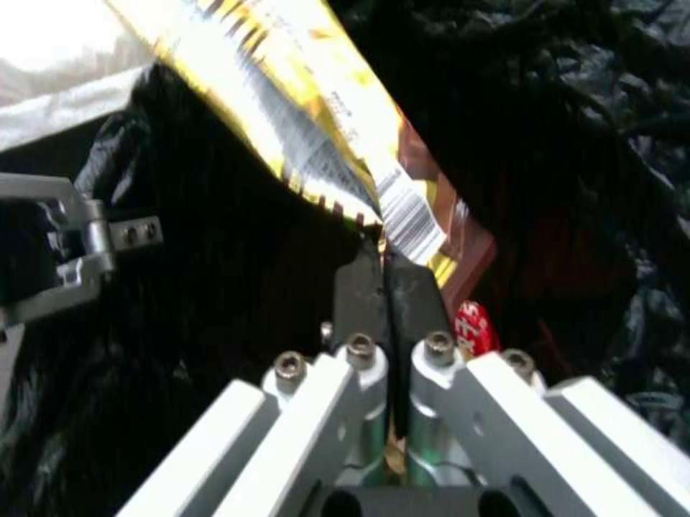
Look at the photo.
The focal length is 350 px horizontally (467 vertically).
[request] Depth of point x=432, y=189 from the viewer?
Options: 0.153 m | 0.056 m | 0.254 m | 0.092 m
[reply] 0.153 m
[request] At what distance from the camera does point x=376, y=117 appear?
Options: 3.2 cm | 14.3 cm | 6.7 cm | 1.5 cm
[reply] 14.3 cm
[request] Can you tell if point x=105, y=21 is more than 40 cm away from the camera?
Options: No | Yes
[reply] Yes
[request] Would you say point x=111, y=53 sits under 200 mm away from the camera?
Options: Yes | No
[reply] No
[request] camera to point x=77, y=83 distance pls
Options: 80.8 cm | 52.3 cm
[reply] 52.3 cm
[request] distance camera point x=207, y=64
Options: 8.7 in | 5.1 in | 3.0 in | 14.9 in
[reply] 5.1 in
